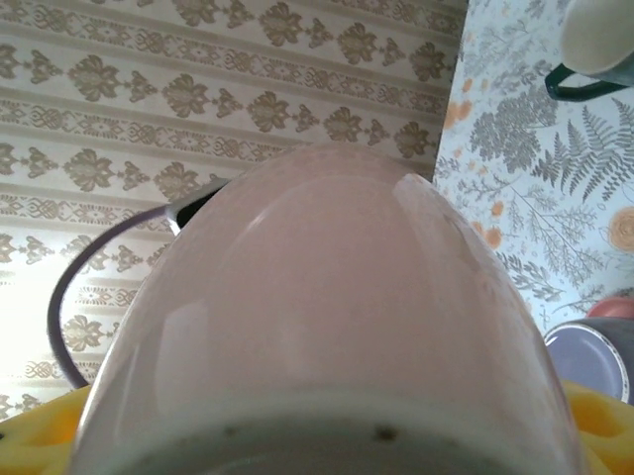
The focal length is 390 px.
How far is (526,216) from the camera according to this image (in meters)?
0.456

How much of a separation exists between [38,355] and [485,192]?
77.3cm

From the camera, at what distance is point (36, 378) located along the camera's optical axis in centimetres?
66.6

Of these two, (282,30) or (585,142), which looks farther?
(282,30)

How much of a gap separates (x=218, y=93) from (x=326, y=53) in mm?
196

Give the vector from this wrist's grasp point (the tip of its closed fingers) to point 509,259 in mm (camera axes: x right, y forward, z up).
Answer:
(233, 382, 8)

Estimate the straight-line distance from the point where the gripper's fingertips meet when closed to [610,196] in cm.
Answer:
38.8

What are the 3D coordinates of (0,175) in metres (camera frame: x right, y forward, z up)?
(-0.491, 0.587, 0.095)

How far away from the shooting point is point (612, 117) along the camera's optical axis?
0.366 metres

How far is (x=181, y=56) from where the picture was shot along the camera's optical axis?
61.1cm

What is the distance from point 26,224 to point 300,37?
21.23 inches

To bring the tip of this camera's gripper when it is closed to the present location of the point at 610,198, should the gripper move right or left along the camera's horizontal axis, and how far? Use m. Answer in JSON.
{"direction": "right", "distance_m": 0.272}

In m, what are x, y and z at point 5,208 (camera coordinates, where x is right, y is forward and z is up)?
(-0.492, 0.598, 0.045)

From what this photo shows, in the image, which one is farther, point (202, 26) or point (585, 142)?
point (202, 26)

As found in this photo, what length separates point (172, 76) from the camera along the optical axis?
61.4 centimetres

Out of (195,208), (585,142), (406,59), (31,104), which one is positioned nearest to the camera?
(195,208)

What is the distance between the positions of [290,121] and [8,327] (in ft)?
1.924

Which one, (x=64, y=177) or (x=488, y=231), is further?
(x=64, y=177)

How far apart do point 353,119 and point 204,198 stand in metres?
0.539

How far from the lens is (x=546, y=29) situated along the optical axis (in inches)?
18.00

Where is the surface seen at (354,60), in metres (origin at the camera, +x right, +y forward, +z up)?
(0.060, 0.674, 0.309)

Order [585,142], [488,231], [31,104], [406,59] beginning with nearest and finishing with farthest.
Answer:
1. [585,142]
2. [488,231]
3. [31,104]
4. [406,59]

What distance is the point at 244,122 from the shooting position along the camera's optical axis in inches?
25.76

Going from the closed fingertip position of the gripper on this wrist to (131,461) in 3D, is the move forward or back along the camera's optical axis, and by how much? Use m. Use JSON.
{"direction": "back", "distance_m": 0.039}

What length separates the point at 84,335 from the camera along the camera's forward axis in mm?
671

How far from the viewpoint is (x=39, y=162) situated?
0.596m

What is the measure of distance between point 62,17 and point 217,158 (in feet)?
0.967
